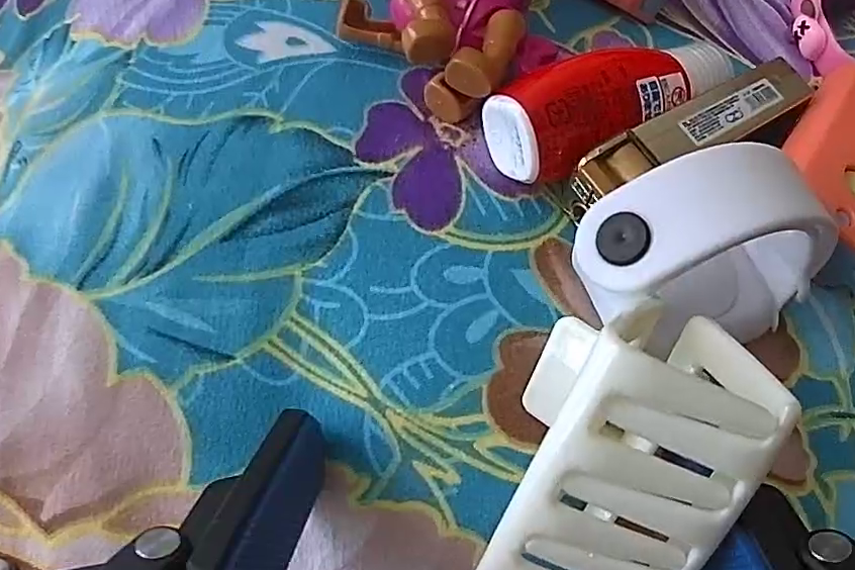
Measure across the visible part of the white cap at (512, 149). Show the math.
True size ≈ 2.0 cm
Opposite edges: (503, 95), (518, 181)
Size in the image = √((518 − 503)² + (181 − 95)²) = 87 px
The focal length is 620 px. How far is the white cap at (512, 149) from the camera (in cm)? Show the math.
Distance = focal length × true size / size in the image = 620 × 2.0 / 87 = 14.3 cm
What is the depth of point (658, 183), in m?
0.102
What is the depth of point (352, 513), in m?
0.110
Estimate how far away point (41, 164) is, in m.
0.138
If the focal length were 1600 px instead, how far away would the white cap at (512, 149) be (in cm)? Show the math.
Distance = focal length × true size / size in the image = 1600 × 2.0 / 87 = 36.8 cm
